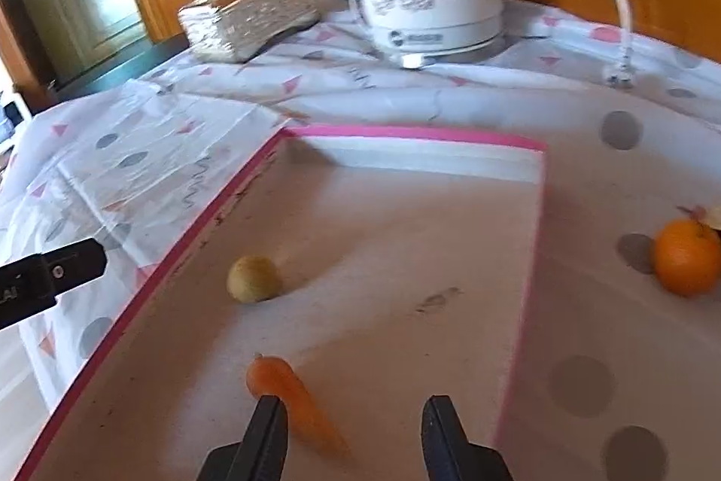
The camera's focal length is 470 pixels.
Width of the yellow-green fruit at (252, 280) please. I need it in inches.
1.1 in
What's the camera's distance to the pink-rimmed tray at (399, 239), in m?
0.261 m
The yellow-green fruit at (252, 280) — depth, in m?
0.235 m
